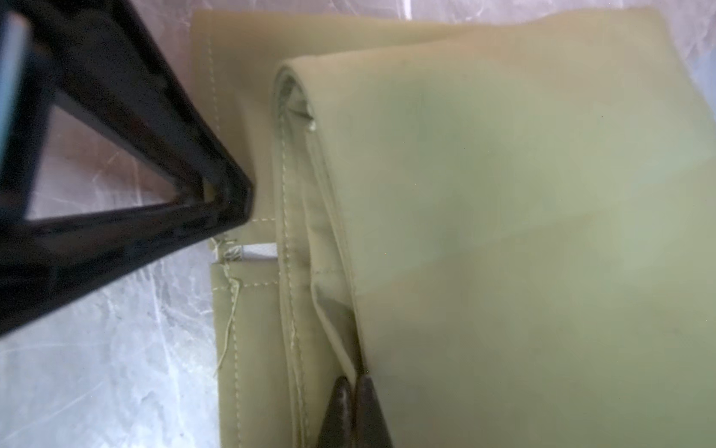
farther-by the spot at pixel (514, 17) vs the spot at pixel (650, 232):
1 inch
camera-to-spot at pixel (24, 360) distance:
4 inches
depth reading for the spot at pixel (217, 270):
4 inches
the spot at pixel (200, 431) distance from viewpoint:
4 inches
